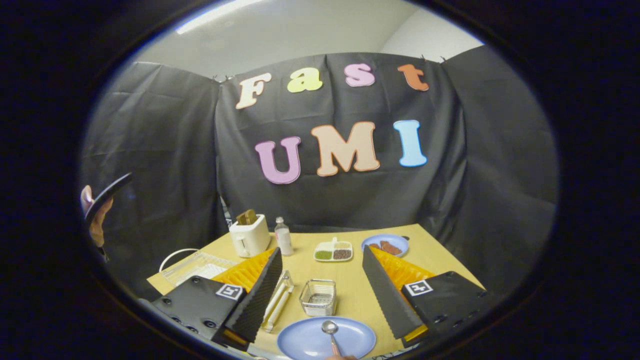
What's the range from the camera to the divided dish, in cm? ~61.2 centimeters
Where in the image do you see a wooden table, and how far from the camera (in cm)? (350, 295), 36.9 centimeters
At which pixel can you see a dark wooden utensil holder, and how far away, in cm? Not in view
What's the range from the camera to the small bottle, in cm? ~59.0 centimeters
